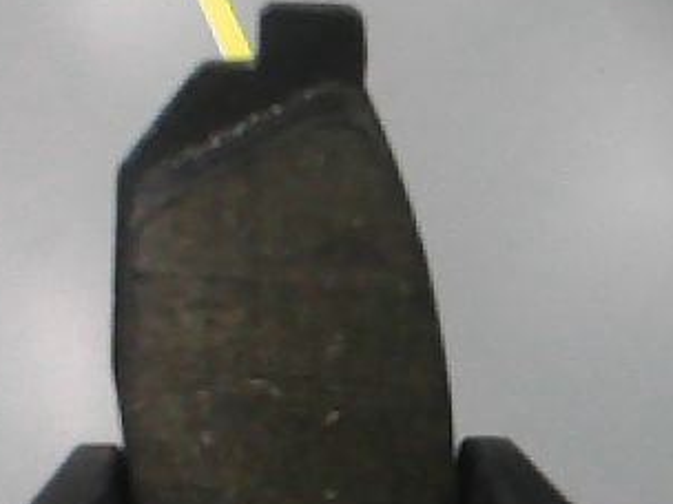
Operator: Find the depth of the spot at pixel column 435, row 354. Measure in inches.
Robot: 5.4 in
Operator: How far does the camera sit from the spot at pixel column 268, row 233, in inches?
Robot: 5.3 in
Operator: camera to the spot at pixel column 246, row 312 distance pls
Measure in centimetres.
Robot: 13.4 cm
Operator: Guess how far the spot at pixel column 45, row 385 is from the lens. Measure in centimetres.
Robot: 135.7 cm
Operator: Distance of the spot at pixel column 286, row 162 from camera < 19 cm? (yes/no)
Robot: yes
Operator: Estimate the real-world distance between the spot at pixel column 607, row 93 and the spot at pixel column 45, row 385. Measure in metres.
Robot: 0.994 m
